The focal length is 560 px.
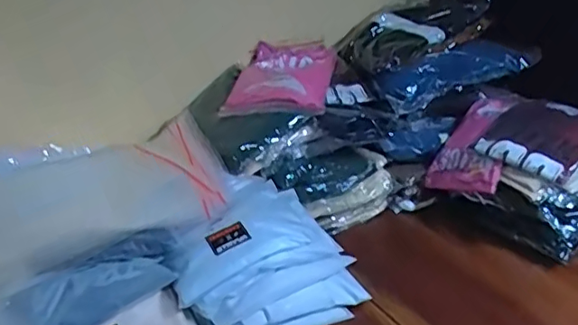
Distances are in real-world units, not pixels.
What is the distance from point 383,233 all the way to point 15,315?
2.176 feet

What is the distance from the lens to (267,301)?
0.807 metres

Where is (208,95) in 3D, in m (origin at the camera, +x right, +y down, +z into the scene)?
(-0.166, -0.138, 1.142)

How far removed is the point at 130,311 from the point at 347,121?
1.593 feet

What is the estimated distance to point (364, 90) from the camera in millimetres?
1090

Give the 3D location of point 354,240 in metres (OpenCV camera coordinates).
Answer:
(0.127, 0.152, 1.080)

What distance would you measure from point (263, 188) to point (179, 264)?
0.200 m

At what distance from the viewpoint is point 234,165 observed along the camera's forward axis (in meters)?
0.969

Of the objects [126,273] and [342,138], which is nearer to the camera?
[126,273]

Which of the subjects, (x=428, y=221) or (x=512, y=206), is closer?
(x=512, y=206)

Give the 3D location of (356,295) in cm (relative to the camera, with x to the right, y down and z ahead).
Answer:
(10.6, 20.9, 87.4)

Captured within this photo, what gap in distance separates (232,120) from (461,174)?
0.445 metres

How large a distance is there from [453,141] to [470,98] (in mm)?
119

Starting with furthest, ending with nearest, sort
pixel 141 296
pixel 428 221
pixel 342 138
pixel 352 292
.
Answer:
pixel 428 221, pixel 342 138, pixel 352 292, pixel 141 296

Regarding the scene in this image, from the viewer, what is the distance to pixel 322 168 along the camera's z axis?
1.030 meters

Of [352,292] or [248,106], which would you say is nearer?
[352,292]

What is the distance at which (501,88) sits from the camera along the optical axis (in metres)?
1.204

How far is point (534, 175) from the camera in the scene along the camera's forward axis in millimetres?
939

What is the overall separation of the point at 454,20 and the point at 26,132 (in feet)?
2.804

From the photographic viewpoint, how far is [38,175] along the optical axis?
1040 millimetres

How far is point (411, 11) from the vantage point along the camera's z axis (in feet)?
4.270

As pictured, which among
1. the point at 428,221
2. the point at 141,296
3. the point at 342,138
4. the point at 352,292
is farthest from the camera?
the point at 428,221

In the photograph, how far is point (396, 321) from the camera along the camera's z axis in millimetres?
847
